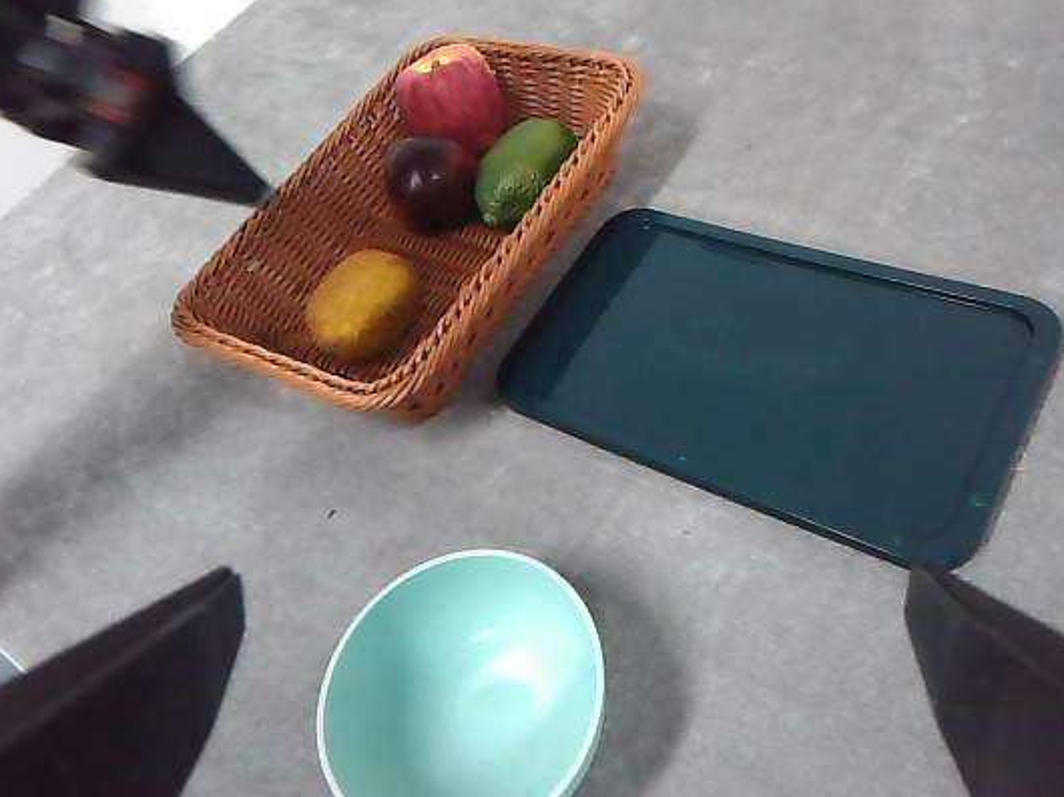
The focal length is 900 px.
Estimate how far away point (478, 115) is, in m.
0.590
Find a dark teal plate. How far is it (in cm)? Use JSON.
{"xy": [854, 398], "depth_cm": 45.5}
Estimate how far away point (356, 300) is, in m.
0.523
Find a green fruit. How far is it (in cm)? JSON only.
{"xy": [528, 153], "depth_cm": 54.7}
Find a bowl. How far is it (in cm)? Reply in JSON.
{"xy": [462, 685], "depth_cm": 41.2}
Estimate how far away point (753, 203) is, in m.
0.559
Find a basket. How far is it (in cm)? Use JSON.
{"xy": [239, 310], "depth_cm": 56.2}
